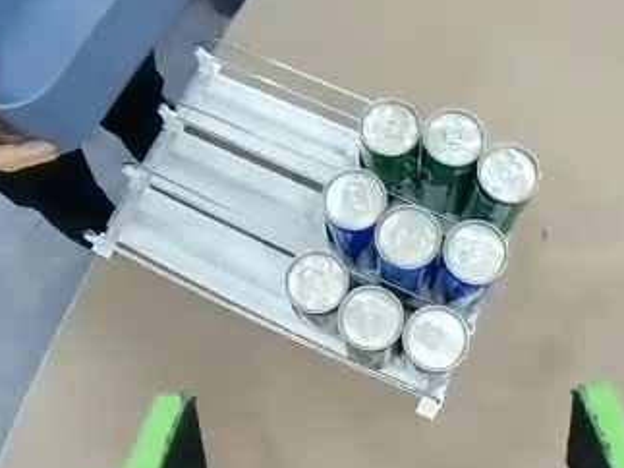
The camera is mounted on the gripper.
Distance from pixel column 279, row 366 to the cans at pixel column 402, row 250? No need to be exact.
0.20 m
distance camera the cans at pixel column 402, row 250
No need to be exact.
0.53 m
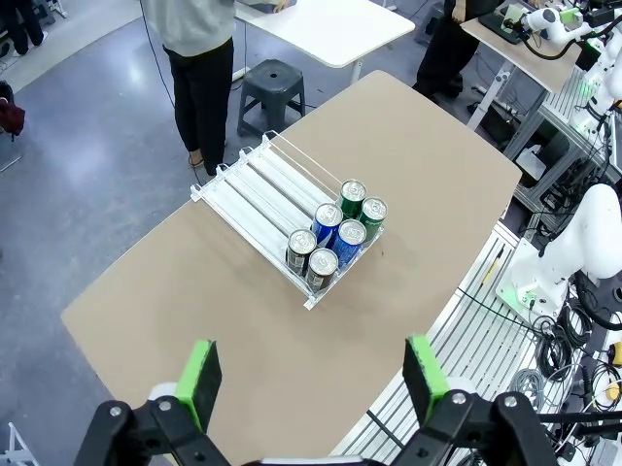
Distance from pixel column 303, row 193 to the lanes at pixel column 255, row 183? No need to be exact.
0.12 m
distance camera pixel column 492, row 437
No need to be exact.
0.09 m
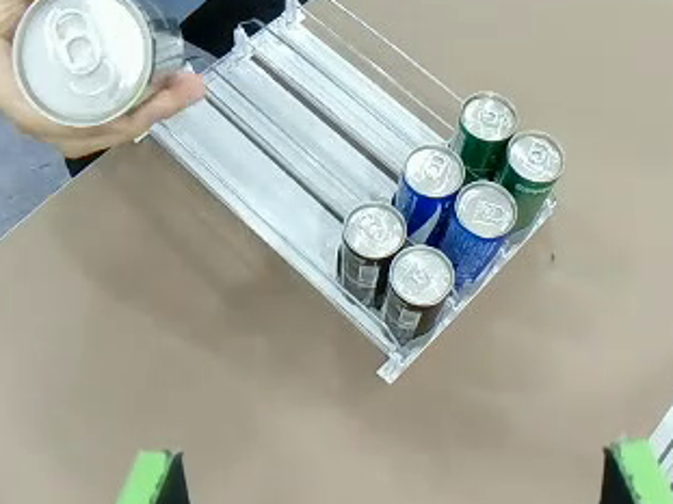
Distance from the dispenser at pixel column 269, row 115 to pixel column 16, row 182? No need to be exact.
1.17 m
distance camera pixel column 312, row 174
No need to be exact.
0.78 m
